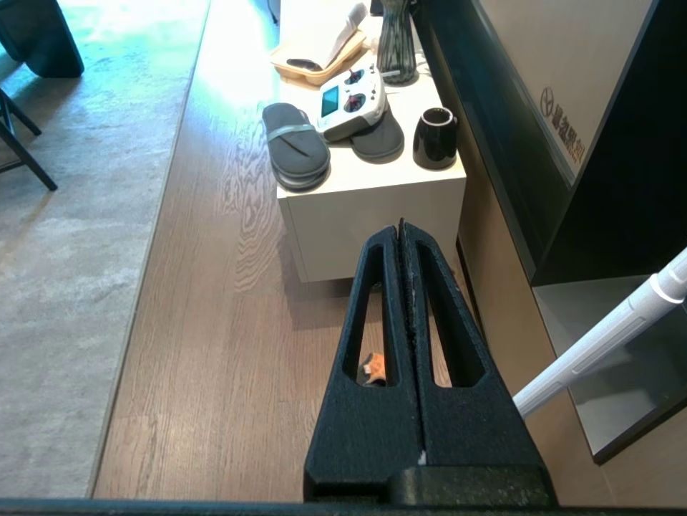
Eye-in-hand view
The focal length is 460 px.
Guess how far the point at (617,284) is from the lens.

75.2 cm

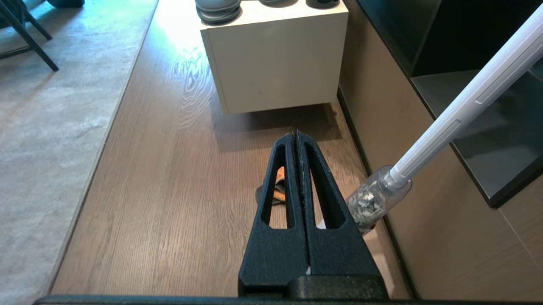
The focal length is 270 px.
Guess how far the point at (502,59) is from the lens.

29.0 cm

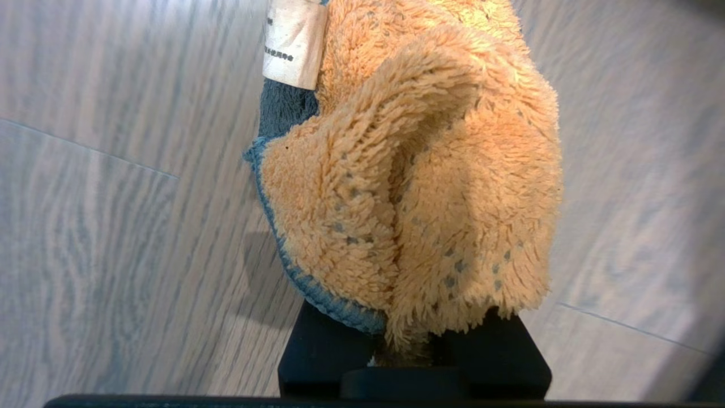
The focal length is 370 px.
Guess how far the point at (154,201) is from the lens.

20.9 cm

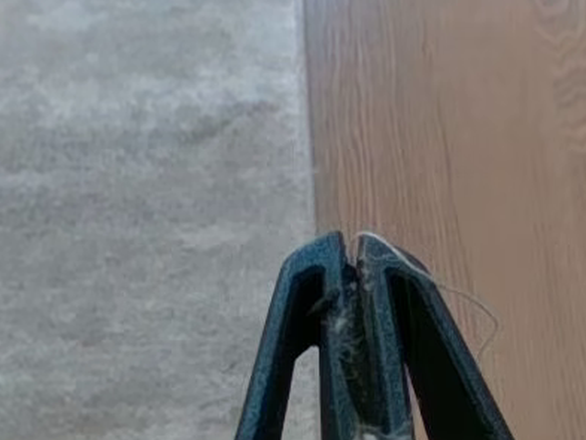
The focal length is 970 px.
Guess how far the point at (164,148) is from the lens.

99.6 cm

